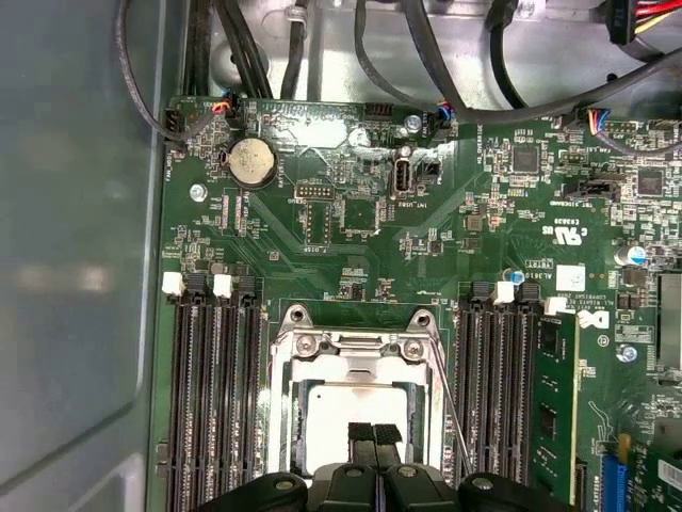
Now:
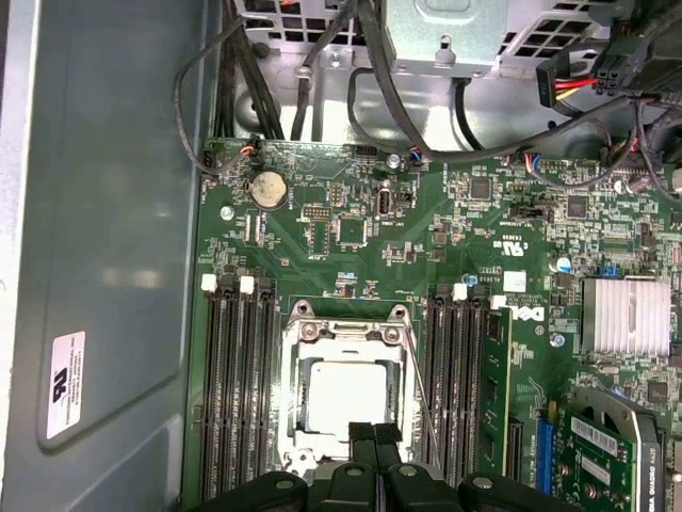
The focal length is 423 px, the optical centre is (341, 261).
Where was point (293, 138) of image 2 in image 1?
[284, 97]
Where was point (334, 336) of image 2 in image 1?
[338, 351]
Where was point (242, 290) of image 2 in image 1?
[217, 293]
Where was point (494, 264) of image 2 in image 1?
[545, 255]
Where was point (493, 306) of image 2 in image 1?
[549, 311]
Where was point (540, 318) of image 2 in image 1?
[604, 325]
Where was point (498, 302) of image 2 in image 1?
[555, 306]
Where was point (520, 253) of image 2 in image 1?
[577, 241]
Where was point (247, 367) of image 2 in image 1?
[226, 392]
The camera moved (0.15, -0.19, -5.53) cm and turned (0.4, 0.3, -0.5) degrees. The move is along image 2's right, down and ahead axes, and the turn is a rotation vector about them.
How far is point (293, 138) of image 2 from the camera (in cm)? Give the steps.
Same point in image 1: (284, 97)
Lens distortion: small
Without the rotation = (284, 97) rotated by (-0.4, -0.3, 0.5) degrees = (283, 100)
Parallax in y = 100 − 138 = -38 px
Pixels from centre = 100 − 261 = -161 px
Depth = (focal length × move down − pixels from centre × move ahead) / parallax = (423 × (-0.19) − (-161) × (-5.53)) / (-38) = (-80.37 − 890.33) / (-38) = -970.7 / (-38) = 25.5 cm
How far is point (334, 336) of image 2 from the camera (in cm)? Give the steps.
Same point in image 1: (338, 351)
Lens distortion: small
Without the rotation = (338, 351) rotated by (-0.4, -0.3, 0.5) degrees = (335, 354)
Parallax in y = 354 − 336 = 18 px
Pixels from centre = 354 − 261 = 93 px
Depth = (focal length × move down − pixels from centre × move ahead) / parallax = (423 × (-0.19) − 93 × (-5.53)) / 18 = (-80.37 − (-514.29)) / 18 = 433.92 / 18 = 24.1 cm
